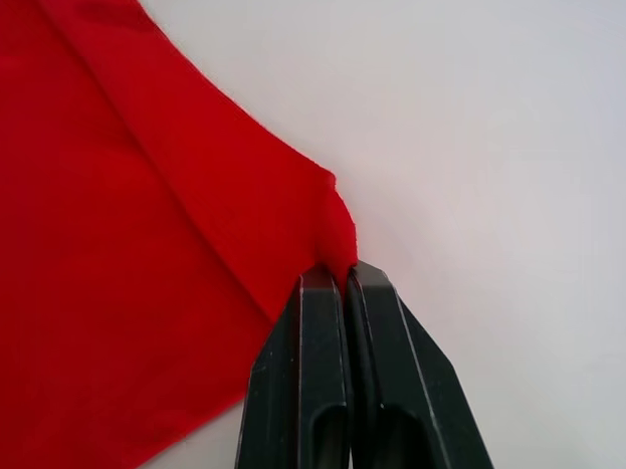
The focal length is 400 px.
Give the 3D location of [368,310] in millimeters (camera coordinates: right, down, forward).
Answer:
(10, 13, 68)

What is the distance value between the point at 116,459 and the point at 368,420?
0.069 m

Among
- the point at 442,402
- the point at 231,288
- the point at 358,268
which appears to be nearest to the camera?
the point at 442,402

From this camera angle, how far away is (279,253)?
107 mm

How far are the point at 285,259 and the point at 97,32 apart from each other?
145 mm

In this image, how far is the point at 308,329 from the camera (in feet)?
0.213

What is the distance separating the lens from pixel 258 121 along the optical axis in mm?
143

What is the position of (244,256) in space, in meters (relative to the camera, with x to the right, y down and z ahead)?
(-0.019, 0.006, 0.110)

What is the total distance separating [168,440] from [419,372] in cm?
6.6

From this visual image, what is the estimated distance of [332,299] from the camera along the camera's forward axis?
71 mm

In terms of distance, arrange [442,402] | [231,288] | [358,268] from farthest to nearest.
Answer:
[231,288]
[358,268]
[442,402]

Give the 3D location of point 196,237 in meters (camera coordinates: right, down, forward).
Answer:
(-0.036, 0.001, 0.121)

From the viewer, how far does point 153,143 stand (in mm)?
136

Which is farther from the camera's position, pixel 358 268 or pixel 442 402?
pixel 358 268

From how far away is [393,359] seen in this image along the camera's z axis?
0.061 meters

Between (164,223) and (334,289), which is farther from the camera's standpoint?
(164,223)

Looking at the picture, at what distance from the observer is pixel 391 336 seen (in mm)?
64

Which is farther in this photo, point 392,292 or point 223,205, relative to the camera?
point 223,205

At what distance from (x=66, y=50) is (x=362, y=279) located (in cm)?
17.9

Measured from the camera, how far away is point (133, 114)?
0.146 m

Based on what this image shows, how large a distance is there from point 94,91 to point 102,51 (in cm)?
1.9

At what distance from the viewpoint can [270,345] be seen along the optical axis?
6.6cm
